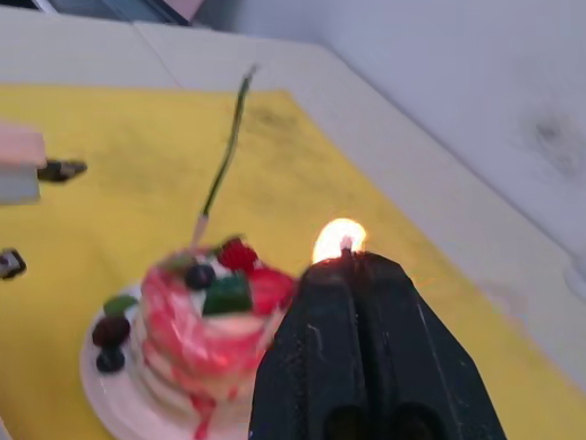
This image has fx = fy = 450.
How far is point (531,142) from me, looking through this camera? Around 62.9 cm
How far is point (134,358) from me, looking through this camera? Around 23.8 cm
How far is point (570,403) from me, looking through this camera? Around 36.6 cm
